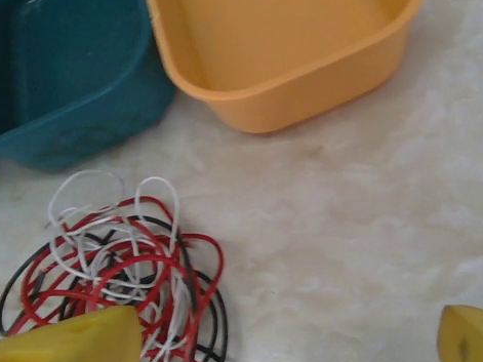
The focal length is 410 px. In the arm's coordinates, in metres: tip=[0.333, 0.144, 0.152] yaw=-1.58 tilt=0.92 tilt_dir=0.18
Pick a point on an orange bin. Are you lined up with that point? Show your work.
Orange bin: pixel (281, 19)
Going straight down, the gripper lands at: (351, 348)
Offset right in the image ~ -0.036 m
Offset up in the image ~ 0.241 m
Image right, in the arm's axes = (cos(yaw), sin(yaw)) = (cos(-1.58), sin(-1.58)) = (-0.009, -1.000)
Image up, in the arm's axes = (-sin(yaw), cos(yaw)) = (1.000, -0.009)
Move = offset right * image right + offset up * image up = -0.036 * (-0.009, -1.000) + 0.241 * (1.000, -0.009) = (0.241, 0.034) m
Target = tip + move = (0.333, 0.144) + (0.241, 0.034) = (0.574, 0.178) m
Length of the move = sqrt(0.241**2 + 0.034**2) = 0.243 m
Lined up (within 0.02 m)? 0.243 >= 0.02, so no
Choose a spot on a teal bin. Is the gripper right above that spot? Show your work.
Teal bin: pixel (63, 77)
Going straight down, the gripper lands at: (351, 348)
Offset right in the image ~ -0.234 m
Offset up in the image ~ 0.222 m
Image right, in the arm's axes = (cos(yaw), sin(yaw)) = (cos(-1.58), sin(-1.58)) = (-0.009, -1.000)
Image up, in the arm's axes = (-sin(yaw), cos(yaw)) = (1.000, -0.009)
Move = offset right * image right + offset up * image up = -0.234 * (-0.009, -1.000) + 0.222 * (1.000, -0.009) = (0.224, 0.232) m
Target = tip + move = (0.333, 0.144) + (0.224, 0.232) = (0.557, 0.376) m
Length of the move = sqrt(0.224**2 + 0.232**2) = 0.322 m
Lined up (within 0.02 m)? 0.322 >= 0.02, so no
